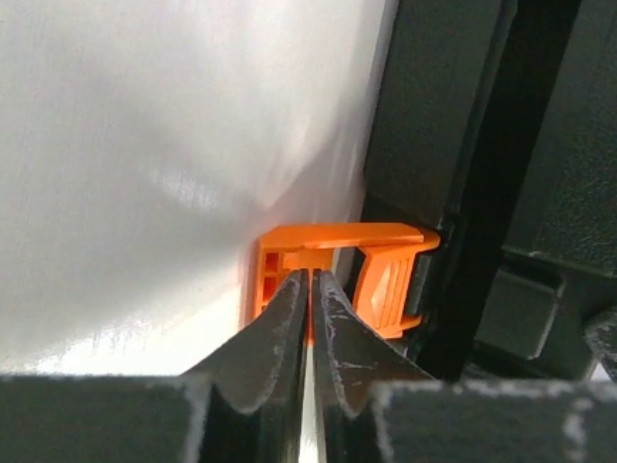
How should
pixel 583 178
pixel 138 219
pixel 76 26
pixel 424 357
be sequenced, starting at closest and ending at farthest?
pixel 76 26 < pixel 138 219 < pixel 583 178 < pixel 424 357

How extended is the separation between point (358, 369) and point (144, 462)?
0.177ft

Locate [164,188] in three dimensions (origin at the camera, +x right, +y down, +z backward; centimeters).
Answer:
(-2.7, -0.8, -10.6)

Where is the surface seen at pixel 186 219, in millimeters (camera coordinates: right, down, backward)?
(-25, -2, -115)

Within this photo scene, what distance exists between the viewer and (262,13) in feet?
0.36

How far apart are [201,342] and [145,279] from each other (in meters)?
0.03

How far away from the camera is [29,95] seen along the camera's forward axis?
7.9 centimetres

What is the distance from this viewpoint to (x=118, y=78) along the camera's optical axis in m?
0.09

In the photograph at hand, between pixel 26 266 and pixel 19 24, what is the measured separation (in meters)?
0.04

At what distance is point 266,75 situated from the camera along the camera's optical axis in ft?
0.39

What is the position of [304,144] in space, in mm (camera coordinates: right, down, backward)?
(-1, -22, -142)

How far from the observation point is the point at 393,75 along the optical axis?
0.16 m

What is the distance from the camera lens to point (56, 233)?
3.58 inches

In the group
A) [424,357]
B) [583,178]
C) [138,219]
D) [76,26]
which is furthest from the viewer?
[424,357]

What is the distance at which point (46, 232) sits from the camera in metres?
0.09

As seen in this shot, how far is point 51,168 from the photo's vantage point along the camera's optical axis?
0.09 m

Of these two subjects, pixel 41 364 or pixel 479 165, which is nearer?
pixel 41 364

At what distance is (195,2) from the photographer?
0.313 ft

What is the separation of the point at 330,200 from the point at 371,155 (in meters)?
0.02

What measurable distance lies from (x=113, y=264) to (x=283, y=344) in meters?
0.04

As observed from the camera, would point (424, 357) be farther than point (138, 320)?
Yes

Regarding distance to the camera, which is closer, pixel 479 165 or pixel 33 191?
pixel 33 191

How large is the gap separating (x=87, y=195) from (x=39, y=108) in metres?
0.02
